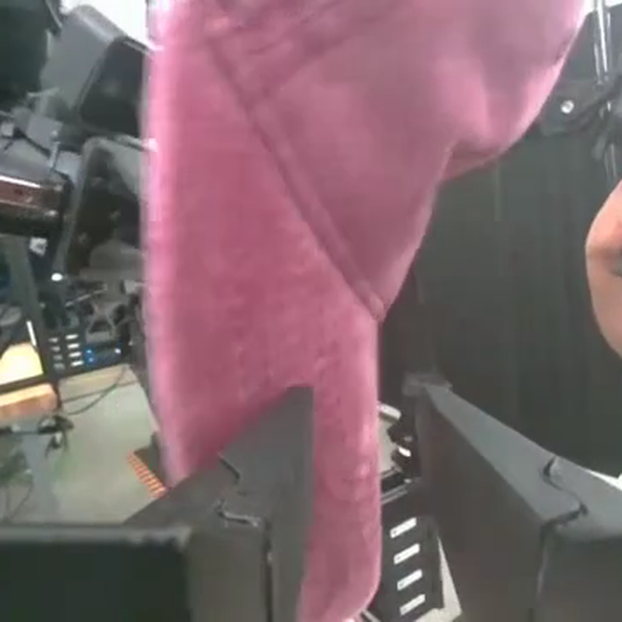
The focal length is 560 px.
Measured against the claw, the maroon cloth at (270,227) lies left.
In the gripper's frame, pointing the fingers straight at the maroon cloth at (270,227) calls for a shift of 0.019 meters left and 0.035 meters up.
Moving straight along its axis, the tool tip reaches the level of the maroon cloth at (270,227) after 0.010 meters.
